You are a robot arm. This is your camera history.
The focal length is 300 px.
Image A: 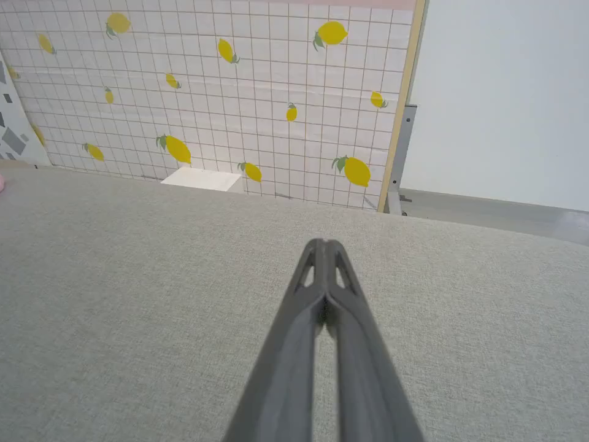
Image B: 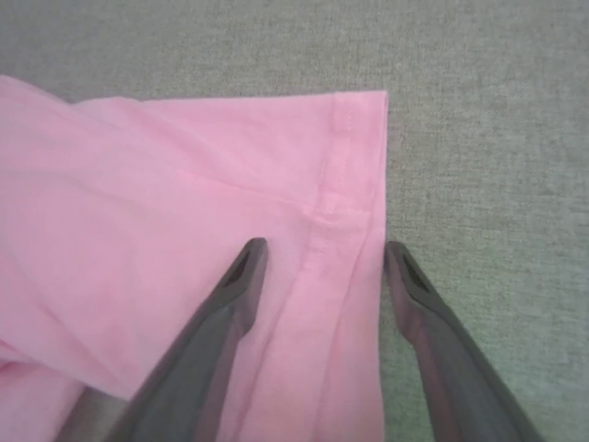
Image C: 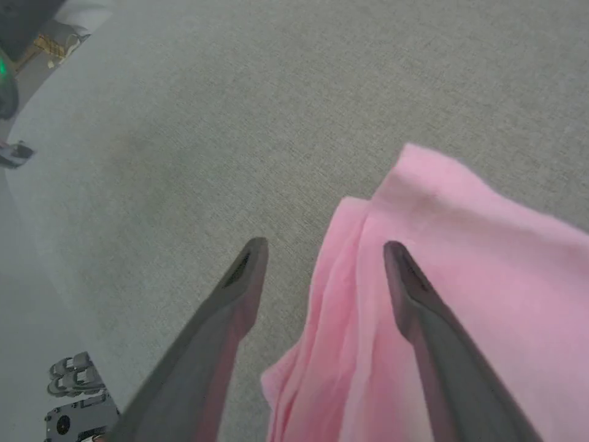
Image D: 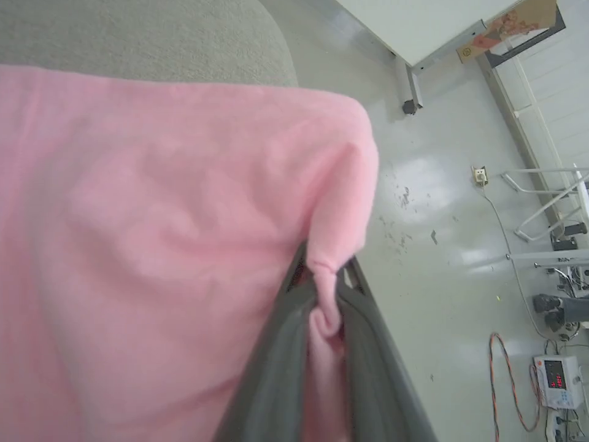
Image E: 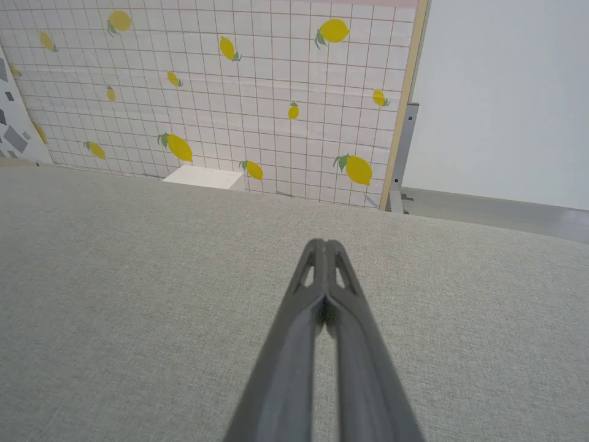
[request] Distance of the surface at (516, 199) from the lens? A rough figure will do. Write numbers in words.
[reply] ninety-nine centimetres
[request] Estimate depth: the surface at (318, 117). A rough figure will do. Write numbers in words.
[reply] eighty-four centimetres
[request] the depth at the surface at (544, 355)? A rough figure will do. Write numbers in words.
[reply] twenty-three centimetres
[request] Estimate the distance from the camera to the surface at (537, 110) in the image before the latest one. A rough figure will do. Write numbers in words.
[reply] two hundred fifty-eight centimetres
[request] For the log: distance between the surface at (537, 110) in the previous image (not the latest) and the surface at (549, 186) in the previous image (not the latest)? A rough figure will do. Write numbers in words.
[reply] seventy-one centimetres
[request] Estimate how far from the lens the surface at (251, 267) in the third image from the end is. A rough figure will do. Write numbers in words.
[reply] nine centimetres
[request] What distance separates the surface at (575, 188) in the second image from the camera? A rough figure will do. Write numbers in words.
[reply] nine centimetres
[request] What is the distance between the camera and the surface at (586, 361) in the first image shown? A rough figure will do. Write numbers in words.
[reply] twenty-three centimetres
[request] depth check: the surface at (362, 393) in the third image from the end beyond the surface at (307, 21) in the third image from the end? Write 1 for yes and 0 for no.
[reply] 0
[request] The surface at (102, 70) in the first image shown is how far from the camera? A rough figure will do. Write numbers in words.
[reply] ninety-two centimetres
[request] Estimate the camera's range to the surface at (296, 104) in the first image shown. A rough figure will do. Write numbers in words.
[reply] eighty-four centimetres
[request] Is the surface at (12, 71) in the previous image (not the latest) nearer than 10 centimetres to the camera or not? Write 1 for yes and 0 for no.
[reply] 0
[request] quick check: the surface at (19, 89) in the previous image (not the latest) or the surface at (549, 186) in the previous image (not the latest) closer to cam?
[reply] the surface at (19, 89) in the previous image (not the latest)
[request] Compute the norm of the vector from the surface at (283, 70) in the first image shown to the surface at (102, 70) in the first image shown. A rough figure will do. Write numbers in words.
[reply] fifty-six centimetres
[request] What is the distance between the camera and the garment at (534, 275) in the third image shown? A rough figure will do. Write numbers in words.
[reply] thirteen centimetres
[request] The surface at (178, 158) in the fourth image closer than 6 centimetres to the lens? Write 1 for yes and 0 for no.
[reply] 0
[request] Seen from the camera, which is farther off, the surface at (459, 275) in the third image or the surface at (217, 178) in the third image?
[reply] the surface at (217, 178) in the third image
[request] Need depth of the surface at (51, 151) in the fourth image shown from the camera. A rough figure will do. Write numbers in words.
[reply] thirteen centimetres
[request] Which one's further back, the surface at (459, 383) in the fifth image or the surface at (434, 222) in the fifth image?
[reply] the surface at (434, 222) in the fifth image
